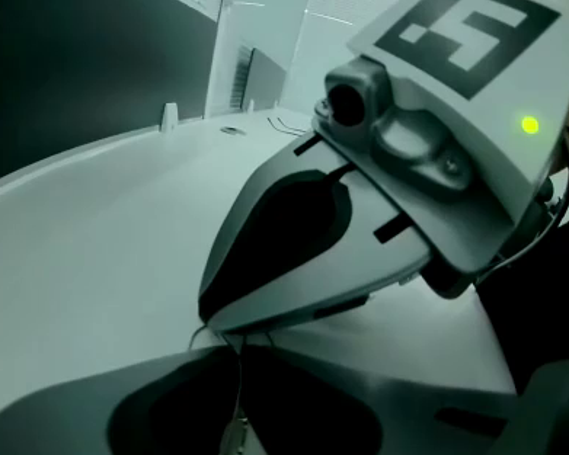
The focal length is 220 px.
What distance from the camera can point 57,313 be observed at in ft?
0.243

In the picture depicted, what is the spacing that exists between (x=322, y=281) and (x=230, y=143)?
37.8cm

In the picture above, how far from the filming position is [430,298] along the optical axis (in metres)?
0.214

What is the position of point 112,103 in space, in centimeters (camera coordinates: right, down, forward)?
(-22.6, -18.0, 22.4)

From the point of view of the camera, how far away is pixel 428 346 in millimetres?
162

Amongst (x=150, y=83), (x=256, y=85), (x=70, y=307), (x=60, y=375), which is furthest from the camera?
(x=256, y=85)

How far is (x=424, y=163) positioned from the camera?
8.8cm

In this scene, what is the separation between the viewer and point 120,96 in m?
0.231

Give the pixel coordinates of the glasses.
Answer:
[233, 431]

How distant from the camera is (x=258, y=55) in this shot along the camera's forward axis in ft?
2.223

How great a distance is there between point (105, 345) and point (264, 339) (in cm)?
8.7

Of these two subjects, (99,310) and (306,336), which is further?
(306,336)

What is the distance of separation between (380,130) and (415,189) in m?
0.031

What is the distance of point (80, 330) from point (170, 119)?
39.8 cm

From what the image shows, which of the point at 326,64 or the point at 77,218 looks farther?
the point at 326,64

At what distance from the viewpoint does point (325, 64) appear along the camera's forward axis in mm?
1322

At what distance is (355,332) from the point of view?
14.9 cm

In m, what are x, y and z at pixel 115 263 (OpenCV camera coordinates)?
(-0.111, 0.024, 0.117)
